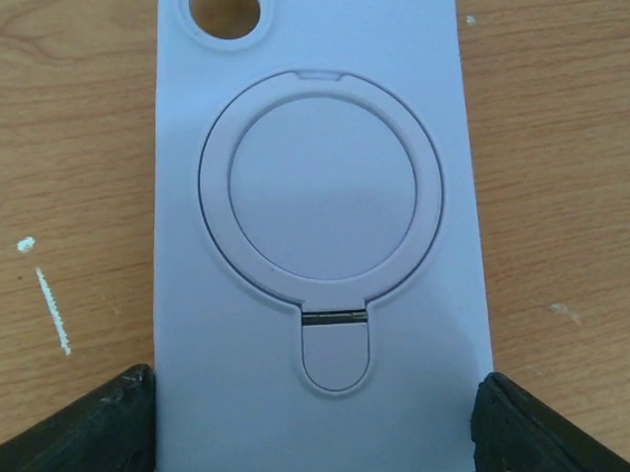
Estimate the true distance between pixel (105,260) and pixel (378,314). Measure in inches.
2.8 inches.
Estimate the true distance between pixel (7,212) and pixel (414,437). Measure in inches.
4.5 inches.
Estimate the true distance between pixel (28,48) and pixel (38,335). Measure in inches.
3.1 inches.
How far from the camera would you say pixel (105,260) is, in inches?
4.4 inches.
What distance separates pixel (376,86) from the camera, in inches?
3.7 inches.
